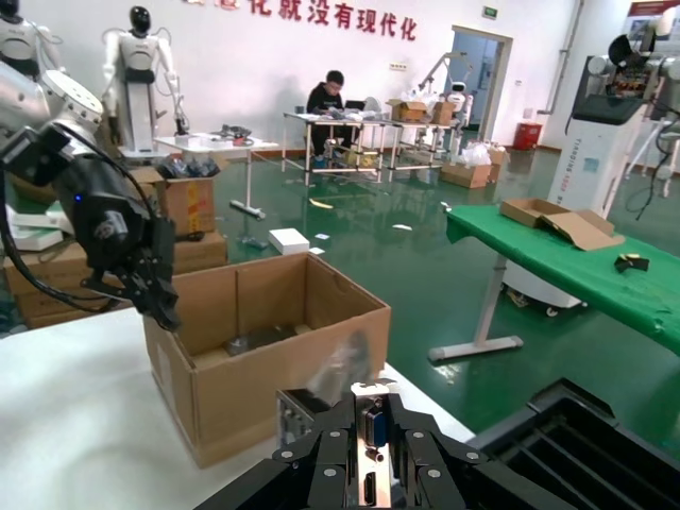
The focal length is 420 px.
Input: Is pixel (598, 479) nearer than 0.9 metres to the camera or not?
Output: yes
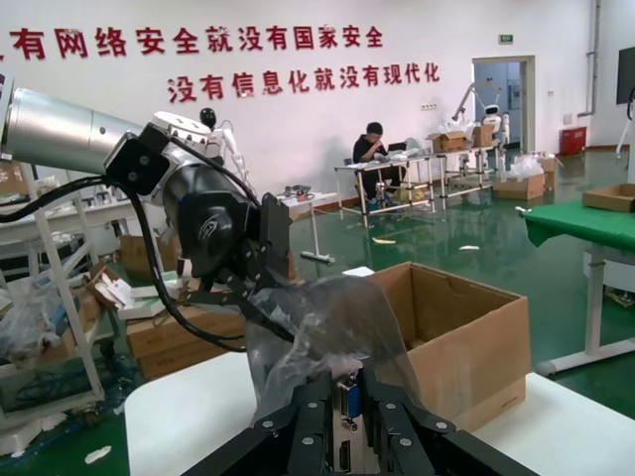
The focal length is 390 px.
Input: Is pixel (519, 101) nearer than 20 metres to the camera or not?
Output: yes
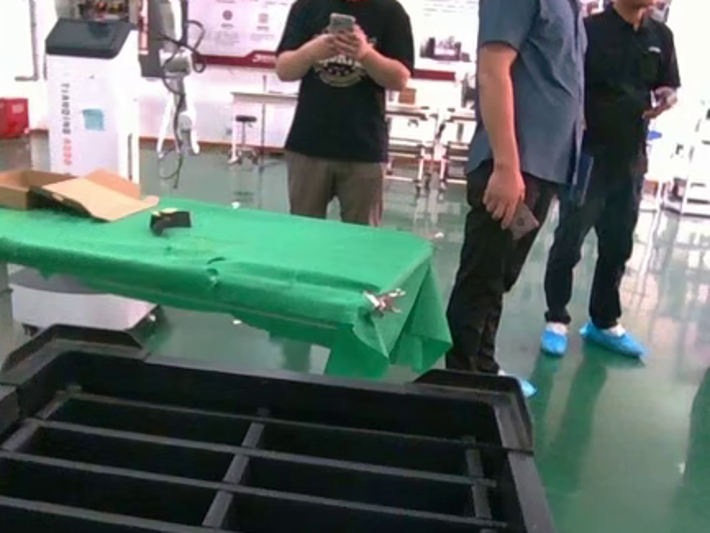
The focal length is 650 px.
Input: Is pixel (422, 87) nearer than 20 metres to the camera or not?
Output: yes
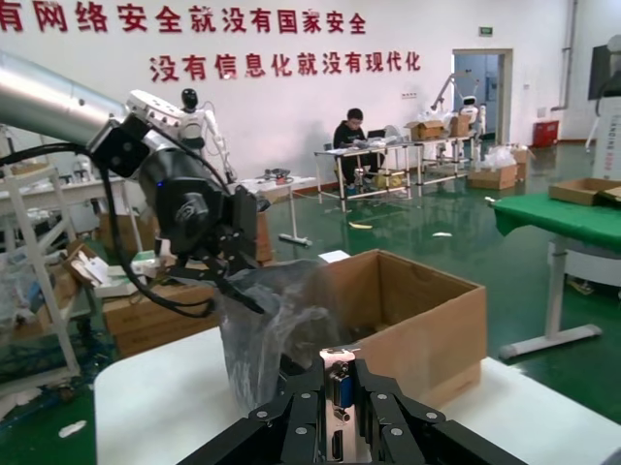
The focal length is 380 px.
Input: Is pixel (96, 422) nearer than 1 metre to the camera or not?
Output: yes
